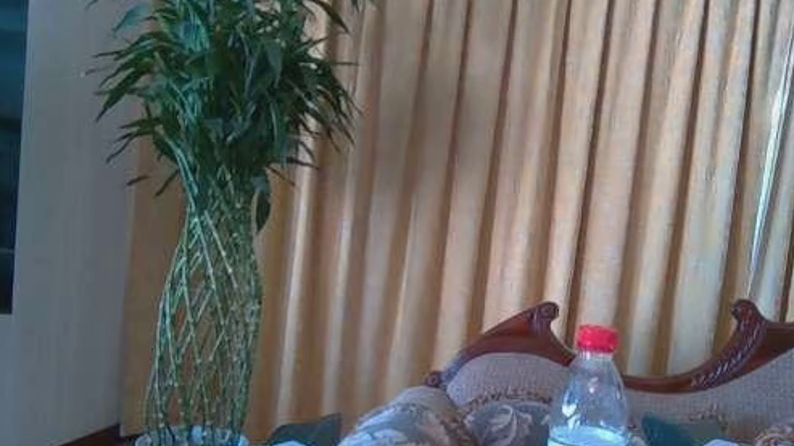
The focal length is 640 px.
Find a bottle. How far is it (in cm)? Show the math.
Location: (588, 412)
Endpoints: (558, 401), (626, 404)
Span in pixels = sqrt((626 - 558)^2 + (404 - 401)^2) = 68 px
Real span: about 5.4 cm
Distance from the camera = focal length * real span / span in pixels = 640 * 5.4 / 68 = 50.8 cm
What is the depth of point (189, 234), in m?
1.887
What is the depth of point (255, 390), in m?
2.622
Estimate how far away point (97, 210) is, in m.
2.507
